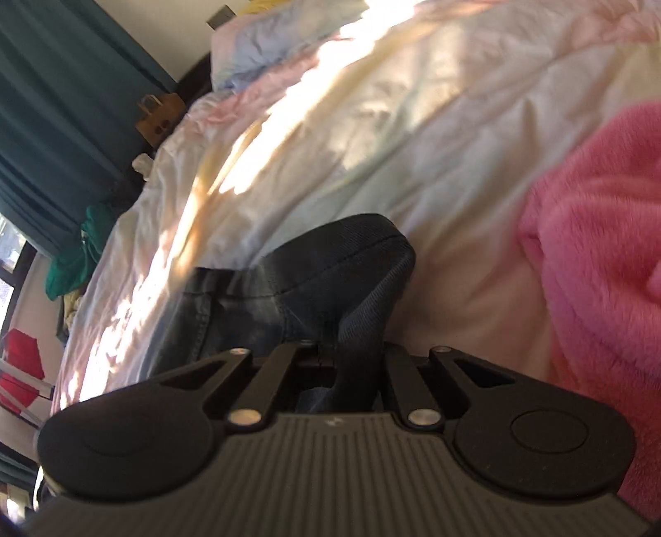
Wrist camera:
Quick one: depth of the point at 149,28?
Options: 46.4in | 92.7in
46.4in
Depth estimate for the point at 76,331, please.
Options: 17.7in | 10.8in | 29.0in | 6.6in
17.7in
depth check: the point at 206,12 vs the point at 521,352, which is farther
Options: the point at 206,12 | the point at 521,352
the point at 206,12
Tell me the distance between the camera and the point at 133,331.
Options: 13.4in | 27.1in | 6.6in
13.4in
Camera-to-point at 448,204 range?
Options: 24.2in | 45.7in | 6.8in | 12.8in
6.8in
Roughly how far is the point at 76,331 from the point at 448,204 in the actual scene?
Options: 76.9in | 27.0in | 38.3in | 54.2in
27.0in
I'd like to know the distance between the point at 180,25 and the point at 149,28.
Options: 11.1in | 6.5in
11.1in
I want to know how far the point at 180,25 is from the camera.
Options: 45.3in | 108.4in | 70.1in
45.3in
